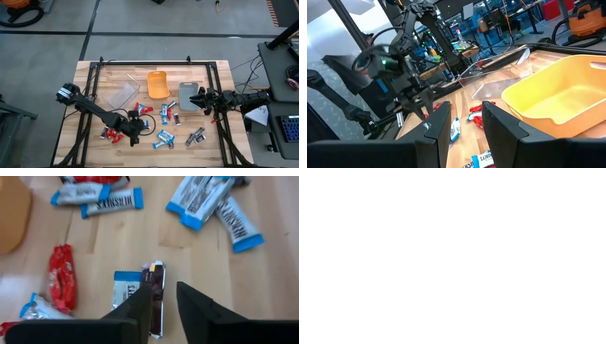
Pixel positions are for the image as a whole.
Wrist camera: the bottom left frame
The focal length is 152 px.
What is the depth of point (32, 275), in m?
0.20
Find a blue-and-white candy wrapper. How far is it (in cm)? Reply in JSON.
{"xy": [114, 202], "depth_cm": 21.5}
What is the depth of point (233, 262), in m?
0.19
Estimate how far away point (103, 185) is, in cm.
21.6
